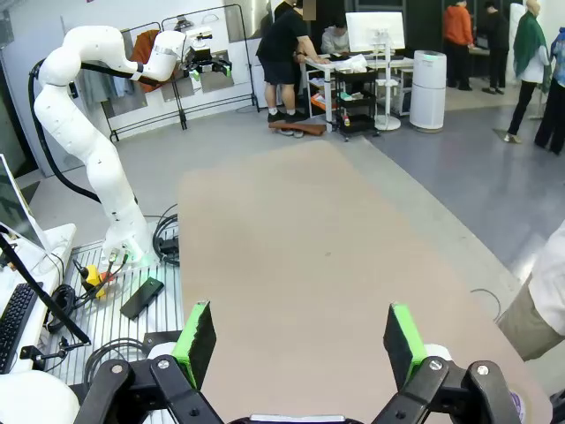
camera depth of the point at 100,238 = 2.31 m.
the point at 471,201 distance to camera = 2.20 m.
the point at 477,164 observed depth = 2.59 m.
